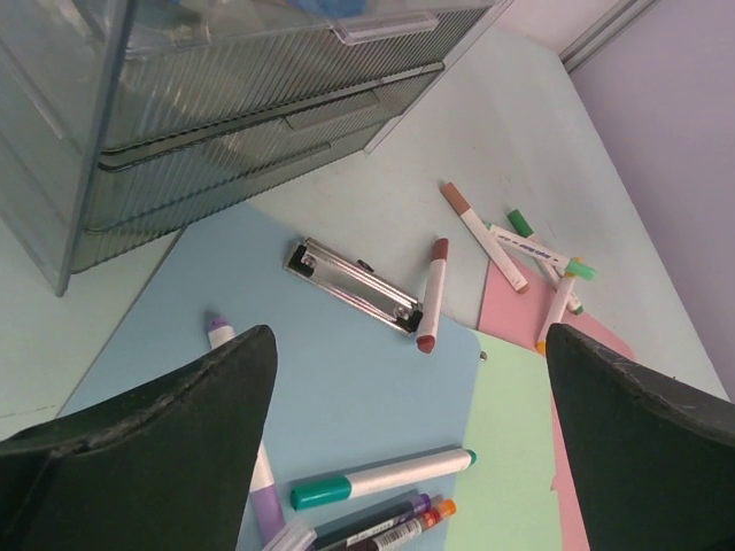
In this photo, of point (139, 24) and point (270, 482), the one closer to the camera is point (139, 24).
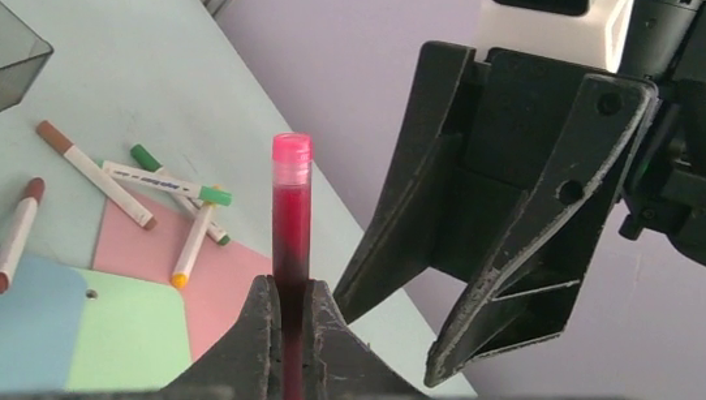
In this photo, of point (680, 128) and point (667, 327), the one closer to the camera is point (680, 128).
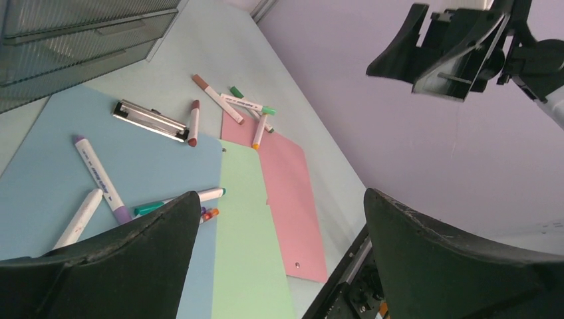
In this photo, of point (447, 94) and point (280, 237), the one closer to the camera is point (447, 94).
